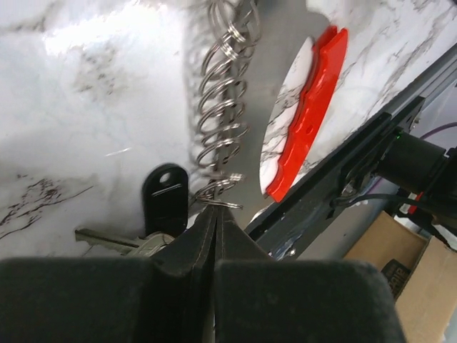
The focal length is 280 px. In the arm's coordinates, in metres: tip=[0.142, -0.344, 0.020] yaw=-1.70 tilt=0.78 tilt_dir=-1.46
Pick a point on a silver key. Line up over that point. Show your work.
Silver key: at (146, 246)
Where the gripper would land: (209, 202)
Error right in the image: about -0.041 m
Error up in the image: about 0.003 m
Image right, in the arm's axes = (cos(yaw), sin(yaw)) = (cos(-1.70), sin(-1.70)) = (-0.129, -0.992)
Image up, in the arm's axes = (-sin(yaw), cos(yaw)) = (0.992, -0.129)
Move = error right * image right + error up * image up = -0.041 * (-0.129, -0.992) + 0.003 * (0.992, -0.129) = (0.008, 0.040) m
Goal = tip + move = (0.142, -0.344) + (0.008, 0.040) = (0.150, -0.304) m
Length of the move = sqrt(0.008^2 + 0.040^2) = 0.041 m
Lined up to begin with (within 0.02 m)? 0.041 >= 0.02, so no
